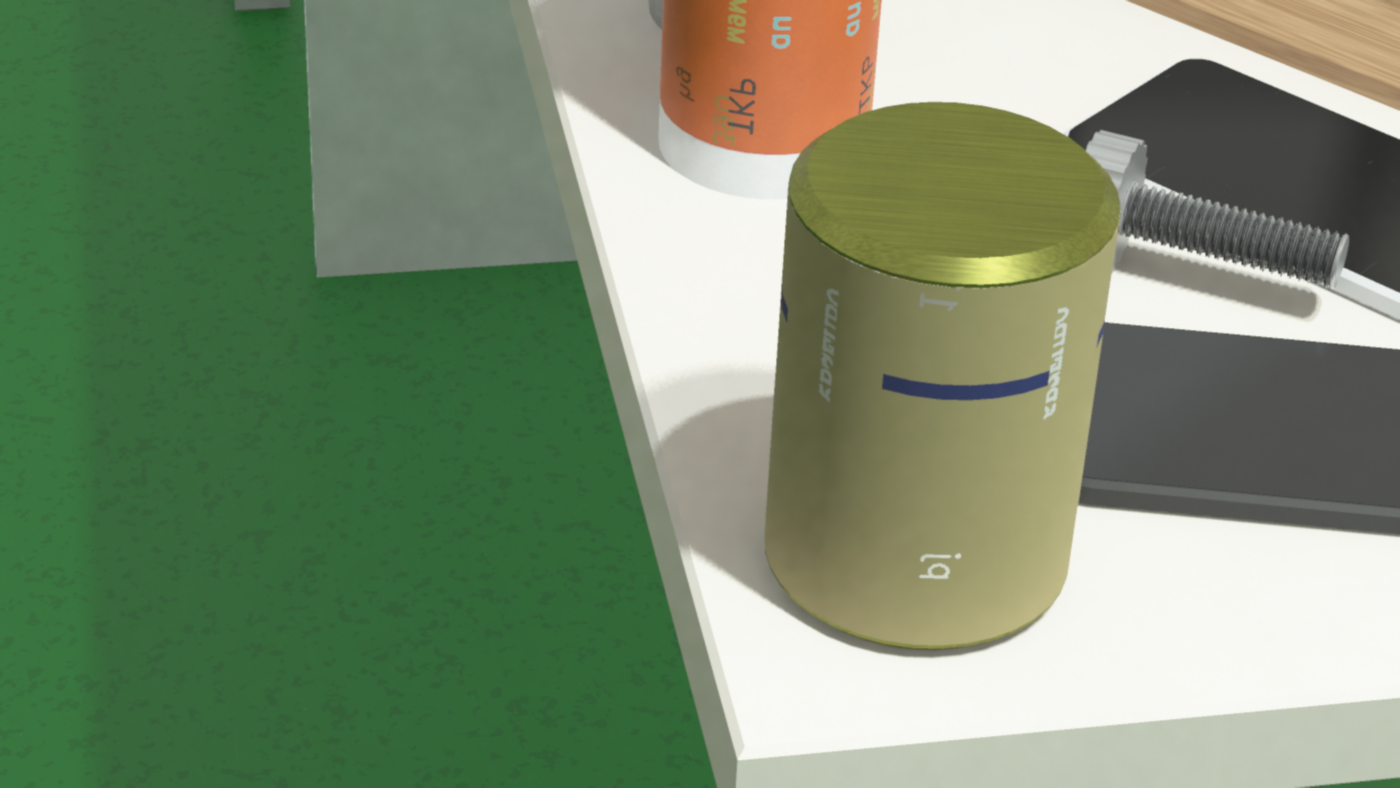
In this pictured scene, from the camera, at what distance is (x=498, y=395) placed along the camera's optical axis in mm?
2292

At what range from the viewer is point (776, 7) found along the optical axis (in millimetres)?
816

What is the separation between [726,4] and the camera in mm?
819

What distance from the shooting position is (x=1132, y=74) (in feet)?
3.020

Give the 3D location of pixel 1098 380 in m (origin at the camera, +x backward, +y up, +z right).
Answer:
(-0.772, 0.004, 0.104)

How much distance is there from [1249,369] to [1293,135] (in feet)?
0.413

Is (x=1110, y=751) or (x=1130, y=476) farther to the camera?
(x=1130, y=476)

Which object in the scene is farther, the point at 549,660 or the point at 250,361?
the point at 250,361

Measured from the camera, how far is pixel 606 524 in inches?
85.33

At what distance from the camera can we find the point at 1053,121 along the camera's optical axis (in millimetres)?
895

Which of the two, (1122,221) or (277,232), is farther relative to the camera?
(277,232)

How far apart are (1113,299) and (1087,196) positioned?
169 mm

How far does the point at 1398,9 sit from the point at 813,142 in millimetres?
347

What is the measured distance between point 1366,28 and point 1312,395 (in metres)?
0.209

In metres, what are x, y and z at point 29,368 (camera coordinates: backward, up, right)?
(-2.296, 0.020, -0.521)

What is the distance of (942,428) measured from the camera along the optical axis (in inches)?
25.63

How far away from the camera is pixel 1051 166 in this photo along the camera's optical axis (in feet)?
2.170
